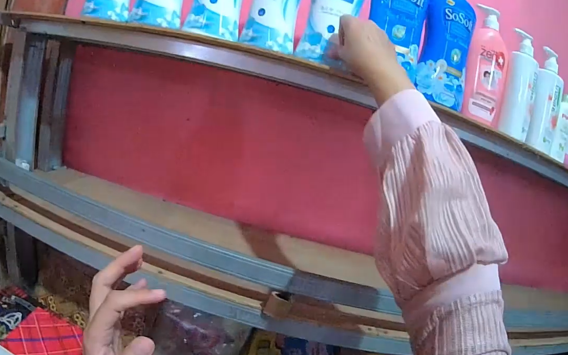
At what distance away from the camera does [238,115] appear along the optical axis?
0.67 meters

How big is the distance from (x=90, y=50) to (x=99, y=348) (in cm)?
68.1

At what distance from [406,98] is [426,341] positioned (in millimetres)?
219

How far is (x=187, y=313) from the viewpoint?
0.73m

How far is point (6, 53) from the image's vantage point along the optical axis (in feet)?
1.58

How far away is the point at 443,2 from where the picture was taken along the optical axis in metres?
0.43

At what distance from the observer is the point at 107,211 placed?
0.42 meters

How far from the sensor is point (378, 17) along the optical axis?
0.44 meters

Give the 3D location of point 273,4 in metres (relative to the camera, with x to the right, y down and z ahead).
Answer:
(-0.006, -0.260, 0.438)

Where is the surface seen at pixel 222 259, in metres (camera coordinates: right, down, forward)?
(-0.081, 0.112, 0.425)

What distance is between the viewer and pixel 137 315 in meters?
0.64

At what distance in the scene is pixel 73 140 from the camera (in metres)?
0.71

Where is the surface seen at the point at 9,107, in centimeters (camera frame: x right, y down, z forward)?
(-57.4, -14.3, 48.5)

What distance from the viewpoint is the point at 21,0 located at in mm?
477

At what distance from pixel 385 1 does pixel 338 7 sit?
0.249 ft
